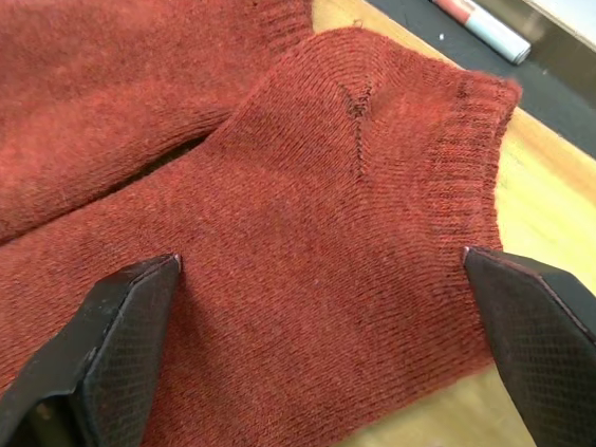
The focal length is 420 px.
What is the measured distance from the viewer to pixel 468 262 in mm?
93

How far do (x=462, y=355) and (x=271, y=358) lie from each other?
4.6 centimetres

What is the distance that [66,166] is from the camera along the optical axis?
0.11 m

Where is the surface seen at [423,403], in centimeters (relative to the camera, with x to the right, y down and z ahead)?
(3.2, 4.7, 10.7)

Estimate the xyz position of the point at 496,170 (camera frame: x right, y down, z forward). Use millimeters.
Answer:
(56, -15, 117)

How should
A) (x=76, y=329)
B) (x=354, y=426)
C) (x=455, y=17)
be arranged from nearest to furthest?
(x=76, y=329), (x=354, y=426), (x=455, y=17)

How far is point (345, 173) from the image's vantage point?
11.3cm

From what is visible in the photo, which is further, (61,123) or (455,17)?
(455,17)

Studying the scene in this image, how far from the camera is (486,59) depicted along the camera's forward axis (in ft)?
2.95

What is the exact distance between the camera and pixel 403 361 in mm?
100

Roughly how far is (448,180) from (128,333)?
0.09 meters

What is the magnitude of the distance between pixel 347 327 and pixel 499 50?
97.2 cm

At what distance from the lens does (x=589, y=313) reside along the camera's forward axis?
0.07 meters

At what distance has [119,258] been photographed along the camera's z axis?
101mm

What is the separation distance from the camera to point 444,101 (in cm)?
12.4

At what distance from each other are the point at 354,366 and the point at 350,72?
3.15 inches

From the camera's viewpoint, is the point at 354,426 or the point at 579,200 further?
the point at 579,200

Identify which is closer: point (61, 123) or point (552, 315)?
point (552, 315)

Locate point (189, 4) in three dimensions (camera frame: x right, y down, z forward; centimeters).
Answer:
(-3.6, -7.3, 13.5)

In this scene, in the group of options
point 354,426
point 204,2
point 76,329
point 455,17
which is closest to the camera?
point 76,329

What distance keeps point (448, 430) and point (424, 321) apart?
32 millimetres

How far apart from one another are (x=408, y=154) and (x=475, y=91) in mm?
31

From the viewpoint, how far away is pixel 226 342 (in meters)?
0.10
